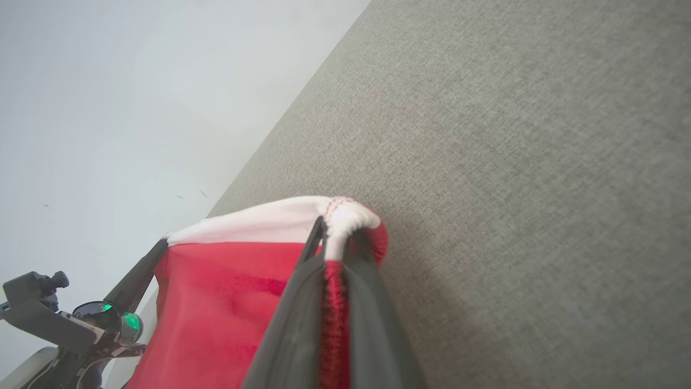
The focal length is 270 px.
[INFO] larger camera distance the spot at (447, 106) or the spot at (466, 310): the spot at (447, 106)
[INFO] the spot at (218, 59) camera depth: 16.7 inches
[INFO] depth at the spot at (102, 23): 14.5 inches
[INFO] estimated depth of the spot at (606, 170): 2.6 inches
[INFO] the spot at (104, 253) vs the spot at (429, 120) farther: the spot at (104, 253)
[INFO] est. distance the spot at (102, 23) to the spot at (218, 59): 6.5 inches
